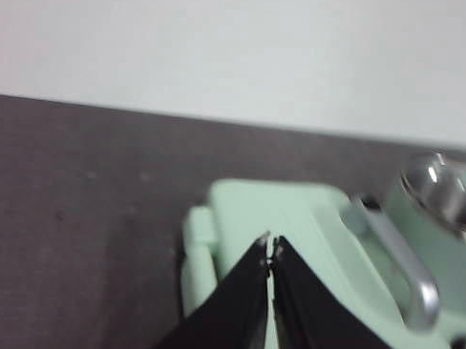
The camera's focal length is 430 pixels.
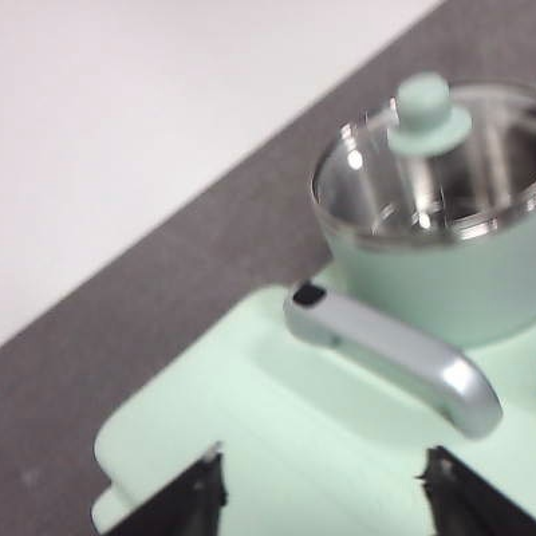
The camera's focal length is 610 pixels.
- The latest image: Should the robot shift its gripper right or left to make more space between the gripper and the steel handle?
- left
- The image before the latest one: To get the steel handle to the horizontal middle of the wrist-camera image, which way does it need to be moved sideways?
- left
